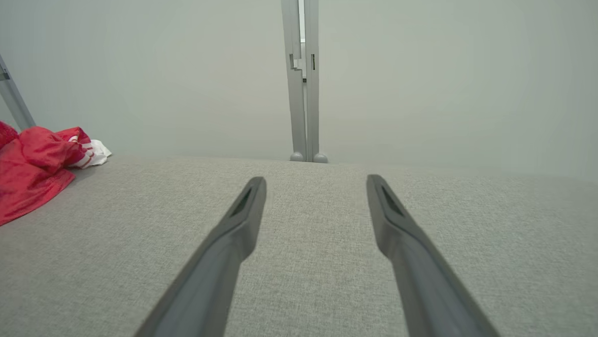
**Question:** Which is closer: the grey upright post @ [302, 73], the surface at [477, 181]? Reply in plain English.
**Answer:** That would be the surface at [477, 181].

**Question:** Depth to the surface at [549, 193], please. Reply in plain English.
**Answer:** The camera is 0.308 m from the surface at [549, 193].

**Question:** Tell me the distance from the camera to the surface at [67, 328]. Reply in plain English.
**Answer:** 0.185 m.

**Question:** Next: the surface at [374, 264] or the surface at [201, 123], which is closer to the camera? Reply in plain English.
**Answer:** Looks like the surface at [374, 264].

**Question:** Is the surface at [68, 36] or the surface at [578, 169] the nearer one? Reply in plain English.
**Answer:** Looks like the surface at [578, 169].

